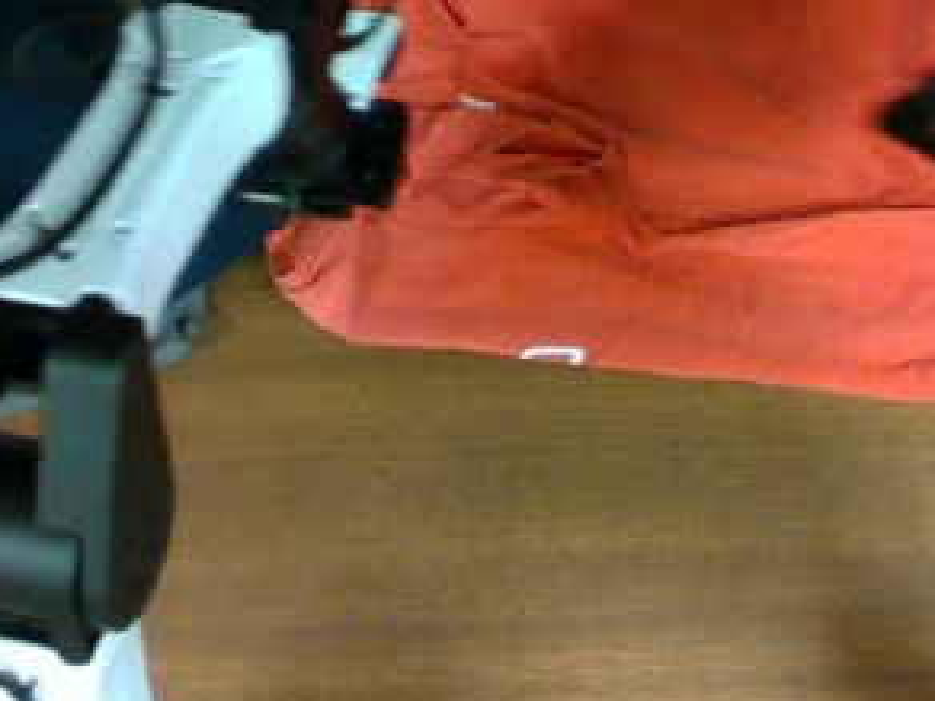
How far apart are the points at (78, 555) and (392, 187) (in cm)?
34.0
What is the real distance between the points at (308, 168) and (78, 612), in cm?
31.6
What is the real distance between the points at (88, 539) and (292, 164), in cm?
30.6
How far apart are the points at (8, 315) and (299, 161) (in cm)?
27.8
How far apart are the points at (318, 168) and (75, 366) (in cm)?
31.3
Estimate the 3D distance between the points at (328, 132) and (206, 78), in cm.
16.8
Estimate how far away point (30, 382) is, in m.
0.53
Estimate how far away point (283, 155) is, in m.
0.77
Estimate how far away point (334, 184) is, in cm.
80.6
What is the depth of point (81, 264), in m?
0.51
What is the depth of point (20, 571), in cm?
50.4
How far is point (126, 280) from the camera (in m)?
0.51
